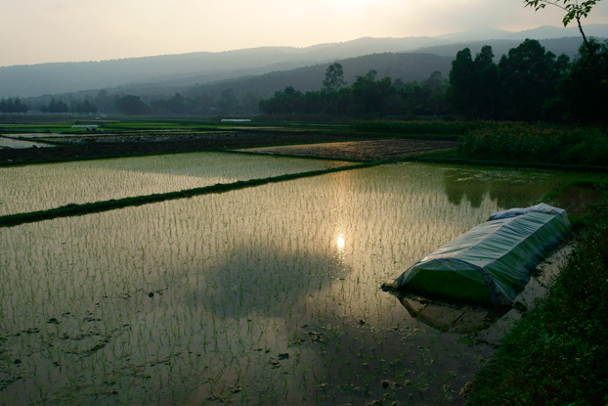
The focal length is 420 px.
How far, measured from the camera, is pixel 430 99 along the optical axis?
65.6m

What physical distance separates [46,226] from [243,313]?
6639mm

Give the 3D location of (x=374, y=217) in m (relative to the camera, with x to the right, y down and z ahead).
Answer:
(1.79, 0.37, 10.56)

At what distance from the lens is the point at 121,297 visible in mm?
6220

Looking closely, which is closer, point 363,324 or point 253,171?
point 363,324

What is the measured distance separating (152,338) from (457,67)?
49.5 meters

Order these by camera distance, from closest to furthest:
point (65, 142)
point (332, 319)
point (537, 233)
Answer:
point (332, 319) < point (537, 233) < point (65, 142)

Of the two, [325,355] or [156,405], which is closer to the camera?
[156,405]

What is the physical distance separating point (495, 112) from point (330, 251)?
43777mm

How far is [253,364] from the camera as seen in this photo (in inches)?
178

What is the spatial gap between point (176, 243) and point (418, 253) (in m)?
4.85

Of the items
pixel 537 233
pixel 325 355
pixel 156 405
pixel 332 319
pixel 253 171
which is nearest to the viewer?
pixel 156 405

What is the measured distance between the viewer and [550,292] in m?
5.55

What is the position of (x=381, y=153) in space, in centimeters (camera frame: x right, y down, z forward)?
(448, -286, 2417)

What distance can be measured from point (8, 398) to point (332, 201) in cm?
935

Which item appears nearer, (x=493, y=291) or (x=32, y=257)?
(x=493, y=291)

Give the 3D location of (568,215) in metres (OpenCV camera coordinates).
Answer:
(6.62, 0.32, 10.34)

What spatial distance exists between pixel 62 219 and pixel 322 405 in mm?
9104

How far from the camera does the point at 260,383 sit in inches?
165

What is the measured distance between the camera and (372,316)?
5602 millimetres

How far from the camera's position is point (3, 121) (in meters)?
60.0

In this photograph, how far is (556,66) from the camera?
43300mm

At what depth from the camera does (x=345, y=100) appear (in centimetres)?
7509
